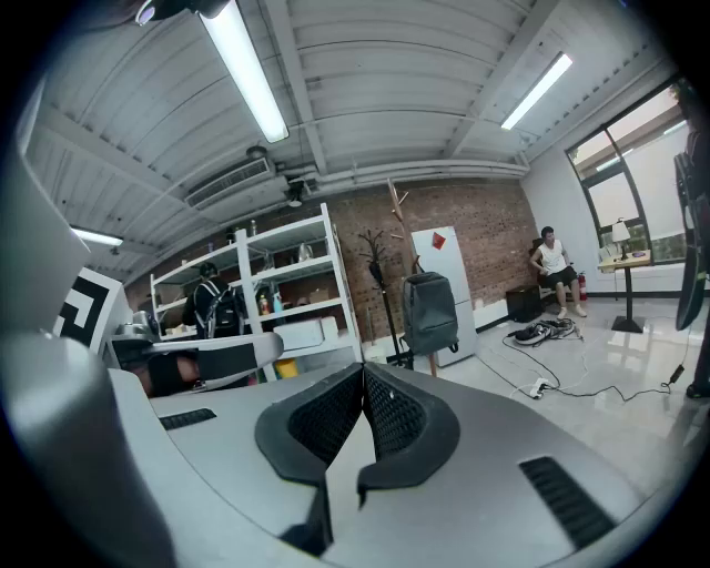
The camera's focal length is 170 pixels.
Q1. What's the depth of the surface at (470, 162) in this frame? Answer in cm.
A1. 186 centimetres.

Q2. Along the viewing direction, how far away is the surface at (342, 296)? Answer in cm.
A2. 154 centimetres.

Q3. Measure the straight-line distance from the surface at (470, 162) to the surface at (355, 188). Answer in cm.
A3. 176 centimetres.

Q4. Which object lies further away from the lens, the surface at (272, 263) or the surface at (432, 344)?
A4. The surface at (272, 263).

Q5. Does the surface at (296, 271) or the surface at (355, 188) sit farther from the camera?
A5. The surface at (355, 188).

